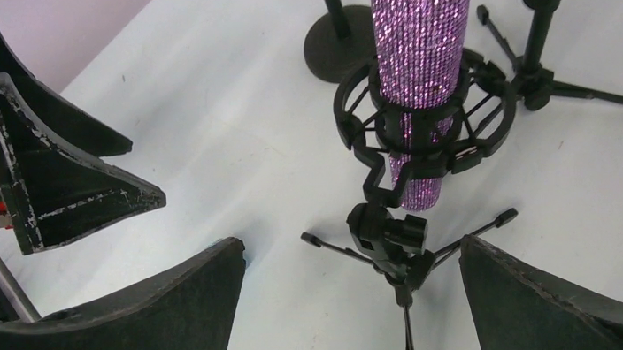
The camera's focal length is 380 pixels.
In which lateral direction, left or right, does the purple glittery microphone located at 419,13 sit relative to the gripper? Right
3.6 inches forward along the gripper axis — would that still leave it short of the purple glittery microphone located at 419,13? Nope
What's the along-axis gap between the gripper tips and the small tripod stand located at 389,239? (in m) Around 0.011 metres
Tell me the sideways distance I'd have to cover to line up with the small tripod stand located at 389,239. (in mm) Right by 17 millimetres
